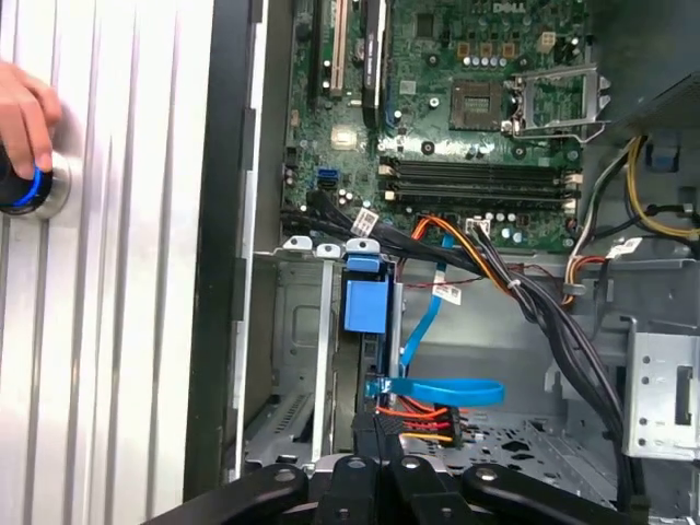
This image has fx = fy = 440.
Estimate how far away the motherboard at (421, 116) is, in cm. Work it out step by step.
Actual size ≈ 21.7 cm
Edge pixels: (289, 108), (556, 125)
Apparent size = √((556 - 289)² + (125 - 108)²) = 268 px
Distance = focal length · actual size / apparent size = 440 · 21.7 / 268 = 35.6 cm
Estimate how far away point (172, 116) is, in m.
0.40
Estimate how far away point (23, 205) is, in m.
0.38
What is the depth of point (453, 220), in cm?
34.0
